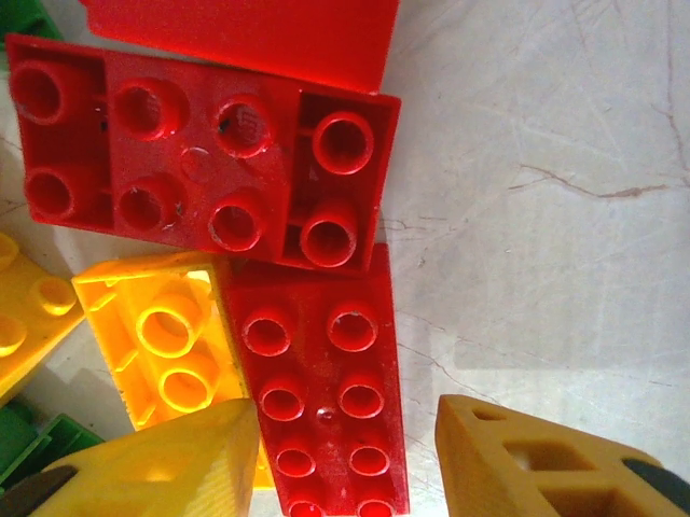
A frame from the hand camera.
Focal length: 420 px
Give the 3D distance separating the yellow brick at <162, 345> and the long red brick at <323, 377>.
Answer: 38 millimeters
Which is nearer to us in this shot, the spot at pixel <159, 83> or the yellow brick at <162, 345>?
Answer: The spot at pixel <159, 83>
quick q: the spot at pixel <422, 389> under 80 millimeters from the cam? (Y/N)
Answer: N
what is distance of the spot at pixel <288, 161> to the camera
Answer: 68 millimeters
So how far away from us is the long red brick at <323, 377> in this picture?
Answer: 86 millimeters
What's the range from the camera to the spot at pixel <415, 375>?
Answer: 108 millimeters
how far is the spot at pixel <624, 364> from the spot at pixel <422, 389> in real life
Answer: 49 millimeters
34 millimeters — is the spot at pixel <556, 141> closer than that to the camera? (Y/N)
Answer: N
